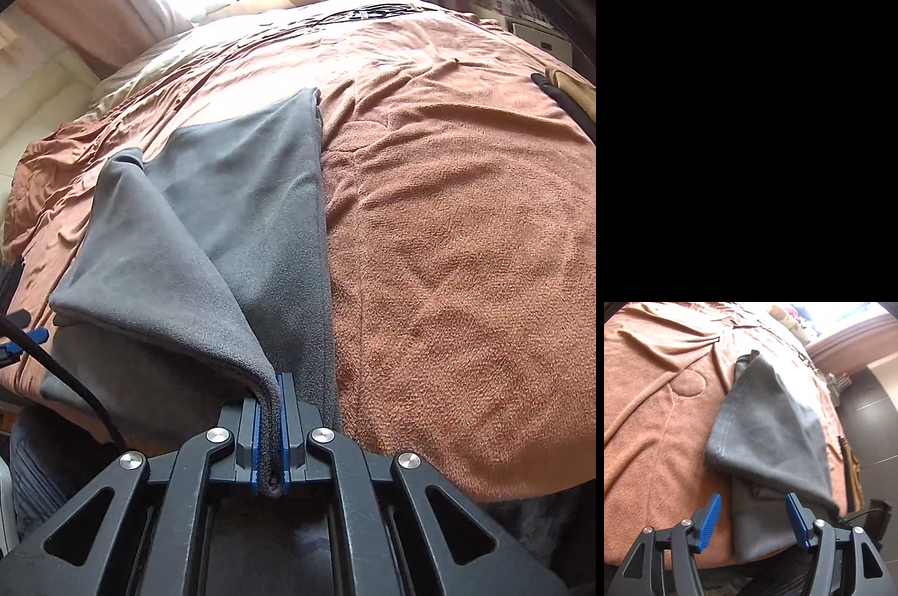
(1) The grey cloth near (227, 220) farther than the brown blanket near (479, 275) by? Answer in a sentence.
Solution: The additional distance from the camera to the grey cloth near (227, 220), beyond the brown blanket near (479, 275), is 6 cm.
(2) How much distance separates the camera from the spot at pixel (429, 445)? Answer in a sentence.
Solution: The z-distance from the camera to the spot at pixel (429, 445) is 13 cm.
(3) The spot at pixel (360, 240) is how far from the camera? Answer in a sentence.
Solution: In this image, the depth of the spot at pixel (360, 240) is roughly 19 cm.
(4) Depth reading at the spot at pixel (251, 172)? Answer in a sentence.
Solution: The distance between the lens and the spot at pixel (251, 172) is 23 cm.
